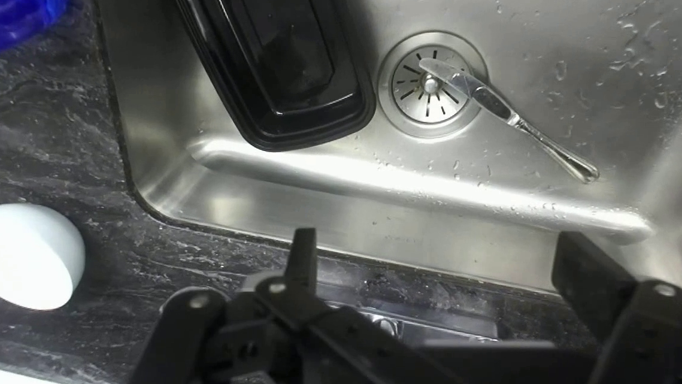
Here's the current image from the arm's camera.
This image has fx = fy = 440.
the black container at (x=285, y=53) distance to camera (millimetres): 456
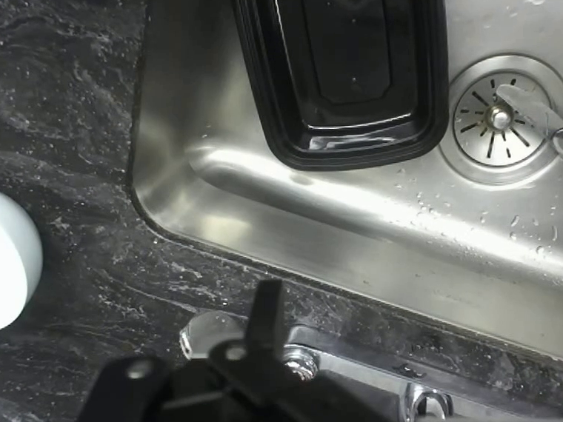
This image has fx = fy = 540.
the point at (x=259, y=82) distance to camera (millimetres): 435
